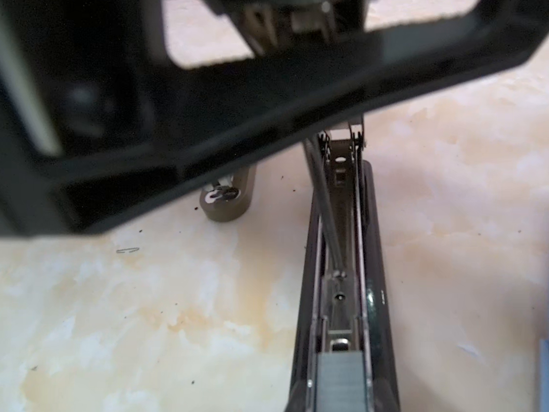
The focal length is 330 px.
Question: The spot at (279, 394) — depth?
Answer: ~12.2 cm.

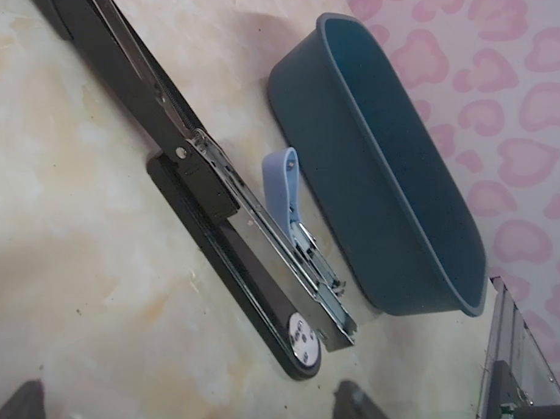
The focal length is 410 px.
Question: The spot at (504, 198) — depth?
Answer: ~74.3 cm.

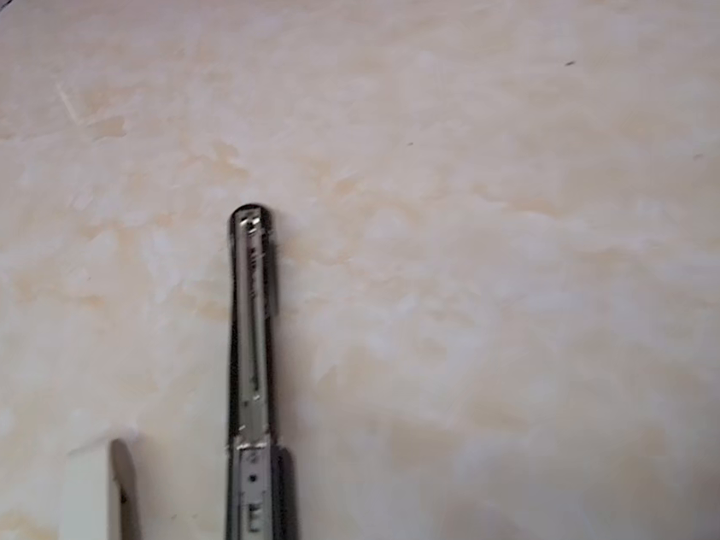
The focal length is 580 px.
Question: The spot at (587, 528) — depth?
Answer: ~26.5 cm.

